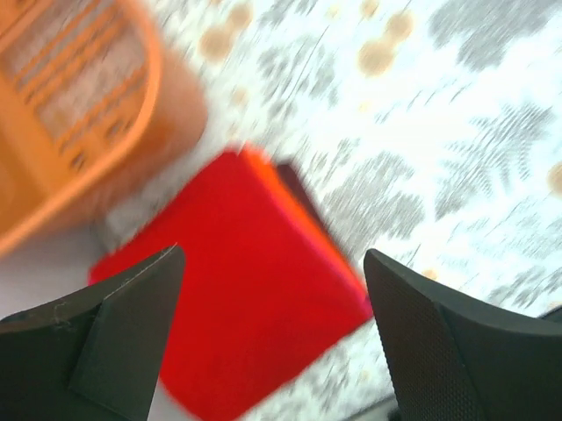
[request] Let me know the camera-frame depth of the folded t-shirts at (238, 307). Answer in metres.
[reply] 0.344m
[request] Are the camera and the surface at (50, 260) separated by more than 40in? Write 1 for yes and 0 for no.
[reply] 0
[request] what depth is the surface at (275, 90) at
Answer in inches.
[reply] 15.5in
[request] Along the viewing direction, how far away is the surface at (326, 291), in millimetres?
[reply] 331mm
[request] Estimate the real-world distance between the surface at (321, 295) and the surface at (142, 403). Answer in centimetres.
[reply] 24.1cm
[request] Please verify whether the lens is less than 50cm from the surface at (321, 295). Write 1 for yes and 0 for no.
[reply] 1
